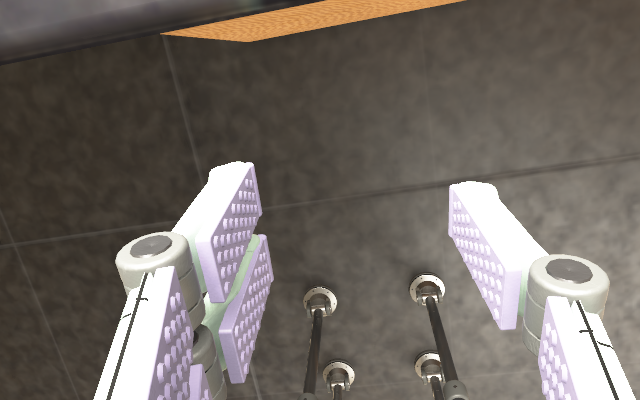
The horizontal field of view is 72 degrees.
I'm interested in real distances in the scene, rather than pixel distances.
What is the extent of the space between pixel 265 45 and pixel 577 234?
3.023 feet

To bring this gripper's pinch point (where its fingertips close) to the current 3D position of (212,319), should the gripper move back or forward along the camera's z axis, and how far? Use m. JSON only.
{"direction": "back", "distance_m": 0.019}

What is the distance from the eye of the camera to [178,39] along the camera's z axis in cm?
106.8

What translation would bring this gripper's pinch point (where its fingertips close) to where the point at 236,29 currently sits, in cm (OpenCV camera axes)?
(-14.4, -28.3, 57.3)

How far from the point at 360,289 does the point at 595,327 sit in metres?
1.18

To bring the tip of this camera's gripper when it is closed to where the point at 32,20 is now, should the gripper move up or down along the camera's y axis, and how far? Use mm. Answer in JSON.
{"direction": "up", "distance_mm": 94}

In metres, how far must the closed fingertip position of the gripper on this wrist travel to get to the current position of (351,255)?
1.09

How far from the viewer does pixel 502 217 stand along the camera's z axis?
117 mm

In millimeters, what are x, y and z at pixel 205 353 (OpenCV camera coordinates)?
(-26, 35, 102)

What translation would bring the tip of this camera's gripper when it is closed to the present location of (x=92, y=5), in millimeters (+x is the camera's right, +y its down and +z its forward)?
(-112, -99, 66)

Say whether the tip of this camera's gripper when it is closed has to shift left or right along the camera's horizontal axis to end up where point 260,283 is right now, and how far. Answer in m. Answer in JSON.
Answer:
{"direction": "left", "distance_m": 0.029}

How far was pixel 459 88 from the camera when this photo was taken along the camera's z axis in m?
1.05

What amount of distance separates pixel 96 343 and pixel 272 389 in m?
0.56

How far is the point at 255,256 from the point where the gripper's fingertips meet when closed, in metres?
0.03

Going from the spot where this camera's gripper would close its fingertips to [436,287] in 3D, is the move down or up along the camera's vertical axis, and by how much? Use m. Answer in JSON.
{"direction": "down", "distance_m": 0.219}

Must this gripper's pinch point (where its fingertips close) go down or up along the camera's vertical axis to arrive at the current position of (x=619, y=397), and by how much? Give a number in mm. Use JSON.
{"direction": "down", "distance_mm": 17}

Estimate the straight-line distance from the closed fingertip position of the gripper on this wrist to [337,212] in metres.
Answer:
1.05

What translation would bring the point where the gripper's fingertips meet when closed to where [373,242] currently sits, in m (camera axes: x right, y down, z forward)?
(0.133, 0.102, 1.065)

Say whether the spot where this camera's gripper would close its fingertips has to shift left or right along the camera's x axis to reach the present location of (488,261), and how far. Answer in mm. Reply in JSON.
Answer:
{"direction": "right", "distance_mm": 30}

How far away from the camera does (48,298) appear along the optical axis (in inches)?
52.56
